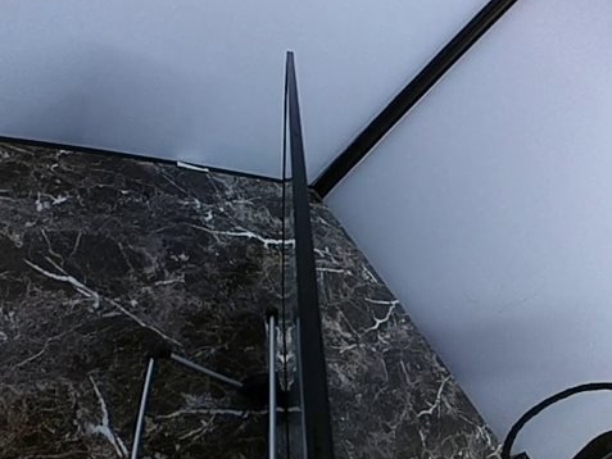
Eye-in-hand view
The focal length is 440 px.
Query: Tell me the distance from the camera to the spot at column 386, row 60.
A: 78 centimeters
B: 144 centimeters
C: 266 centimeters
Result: A
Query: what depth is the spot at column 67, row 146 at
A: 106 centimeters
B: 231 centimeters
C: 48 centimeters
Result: C
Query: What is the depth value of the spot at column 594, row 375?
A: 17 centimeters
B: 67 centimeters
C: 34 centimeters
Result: B
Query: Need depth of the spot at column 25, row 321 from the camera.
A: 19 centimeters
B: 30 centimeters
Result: B
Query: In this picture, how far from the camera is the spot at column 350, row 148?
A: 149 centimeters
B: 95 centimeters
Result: B
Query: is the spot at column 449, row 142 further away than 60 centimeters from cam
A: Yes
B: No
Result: A
